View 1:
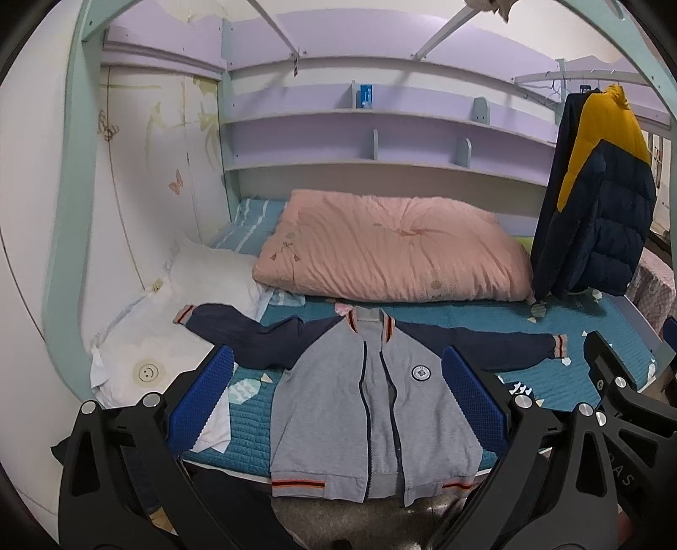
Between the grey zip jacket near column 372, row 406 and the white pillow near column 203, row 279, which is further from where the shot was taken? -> the white pillow
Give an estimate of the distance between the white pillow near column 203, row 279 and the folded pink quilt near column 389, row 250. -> 0.648 m
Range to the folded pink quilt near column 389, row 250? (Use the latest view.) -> 0.878 m
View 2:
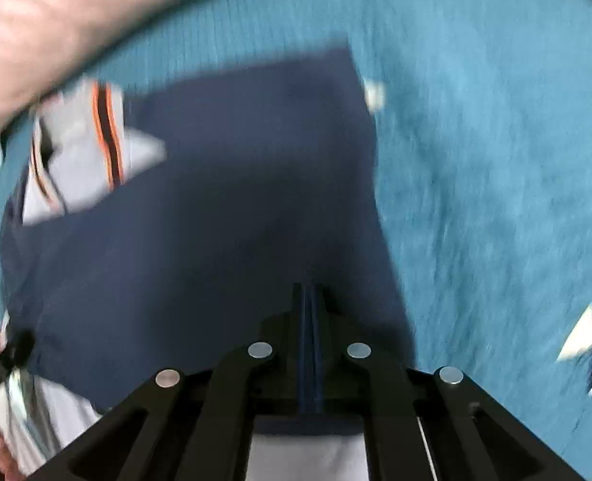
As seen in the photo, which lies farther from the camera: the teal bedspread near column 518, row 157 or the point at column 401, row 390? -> the teal bedspread near column 518, row 157
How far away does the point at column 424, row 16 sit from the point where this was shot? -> 0.163 m
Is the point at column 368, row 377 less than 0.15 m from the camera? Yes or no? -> yes
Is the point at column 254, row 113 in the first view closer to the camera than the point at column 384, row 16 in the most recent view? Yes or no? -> no
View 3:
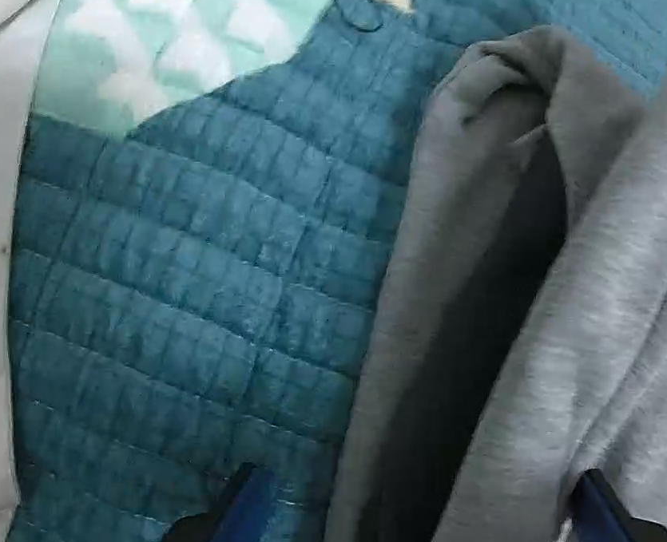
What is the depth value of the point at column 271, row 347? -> 0.137 m
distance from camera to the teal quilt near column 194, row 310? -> 0.134 m
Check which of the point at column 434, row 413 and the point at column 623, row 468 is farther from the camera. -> the point at column 434, row 413
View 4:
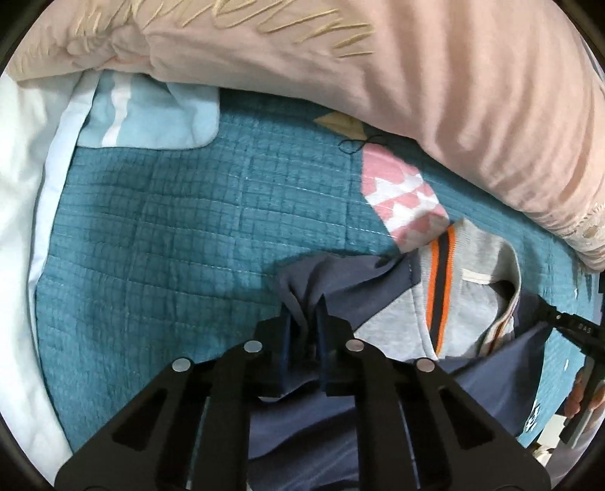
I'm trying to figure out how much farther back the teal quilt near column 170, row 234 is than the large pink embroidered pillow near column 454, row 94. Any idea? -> 0.043 m
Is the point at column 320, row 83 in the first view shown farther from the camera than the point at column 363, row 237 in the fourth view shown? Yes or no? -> yes
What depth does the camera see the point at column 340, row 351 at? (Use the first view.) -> 0.688 m
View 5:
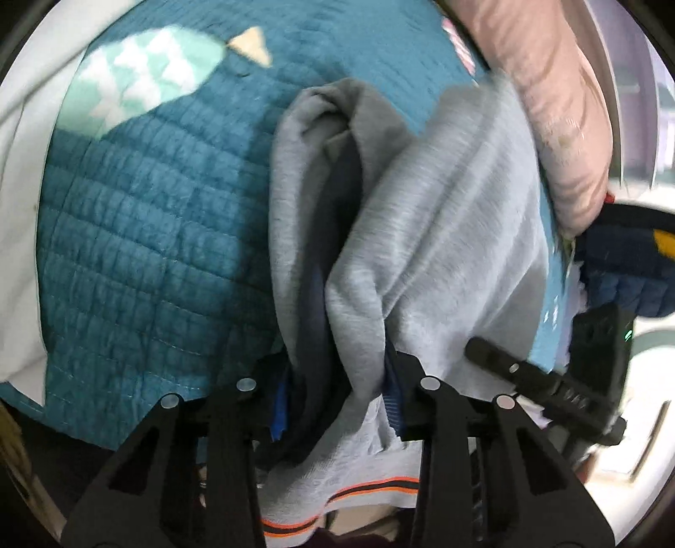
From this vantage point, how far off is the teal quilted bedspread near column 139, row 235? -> 0.086 m
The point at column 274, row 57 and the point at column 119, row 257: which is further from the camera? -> the point at column 274, row 57
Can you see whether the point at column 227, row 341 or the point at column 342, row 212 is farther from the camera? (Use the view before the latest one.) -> the point at column 342, row 212
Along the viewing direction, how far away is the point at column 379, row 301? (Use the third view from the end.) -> 0.145 m
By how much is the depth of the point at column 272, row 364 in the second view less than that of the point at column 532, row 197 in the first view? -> 1.171 m
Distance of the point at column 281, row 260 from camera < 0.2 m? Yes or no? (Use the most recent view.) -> yes
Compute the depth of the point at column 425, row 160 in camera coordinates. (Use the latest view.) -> 0.105 m
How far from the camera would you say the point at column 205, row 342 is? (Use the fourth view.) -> 0.113 m
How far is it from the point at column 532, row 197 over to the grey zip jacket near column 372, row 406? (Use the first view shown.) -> 1.545 m
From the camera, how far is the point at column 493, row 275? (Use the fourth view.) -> 0.152 m
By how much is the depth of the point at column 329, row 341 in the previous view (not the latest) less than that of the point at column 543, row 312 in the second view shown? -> 0.054 m
